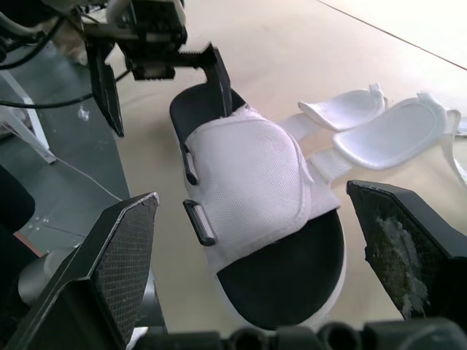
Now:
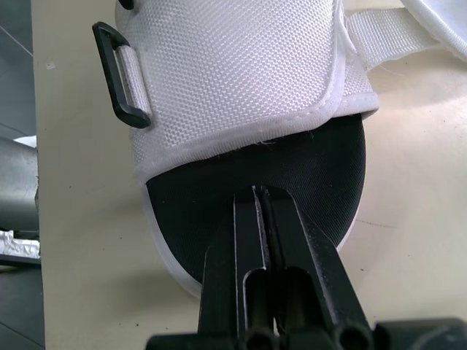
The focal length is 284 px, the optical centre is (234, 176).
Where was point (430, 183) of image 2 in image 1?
hidden
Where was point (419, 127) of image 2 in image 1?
hidden
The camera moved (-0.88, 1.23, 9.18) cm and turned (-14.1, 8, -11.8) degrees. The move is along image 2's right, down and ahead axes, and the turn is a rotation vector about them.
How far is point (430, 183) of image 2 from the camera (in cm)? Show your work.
Match in image 1: hidden, so can't triangulate
Estimated depth ~ 12.3 cm
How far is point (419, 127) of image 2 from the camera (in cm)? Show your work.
Match in image 1: hidden, so can't triangulate
Estimated depth ~ 13.5 cm
